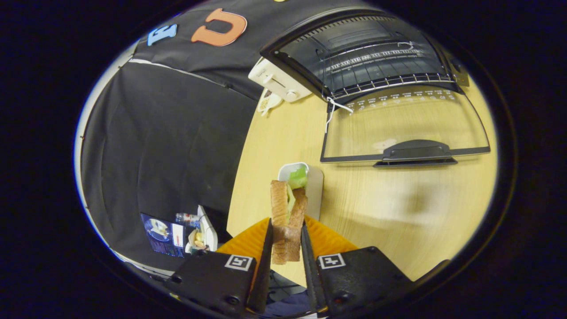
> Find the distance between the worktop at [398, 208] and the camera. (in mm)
146 millimetres
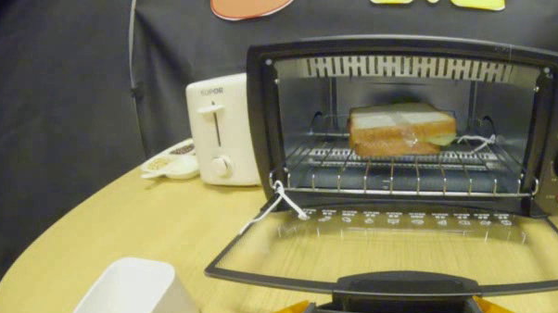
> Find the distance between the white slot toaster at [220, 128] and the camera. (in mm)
396 millimetres
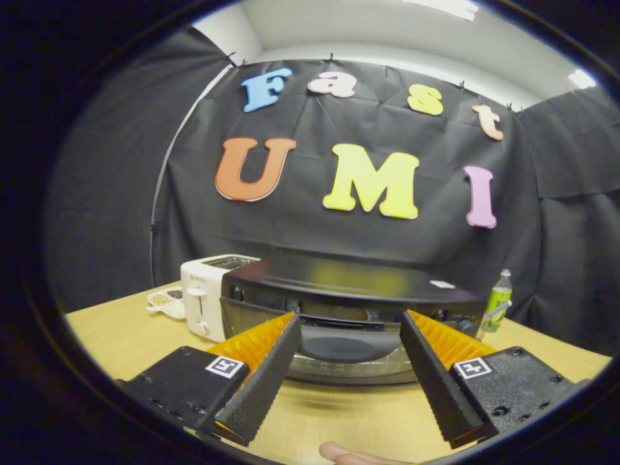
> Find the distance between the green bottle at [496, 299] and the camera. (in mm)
364 millimetres
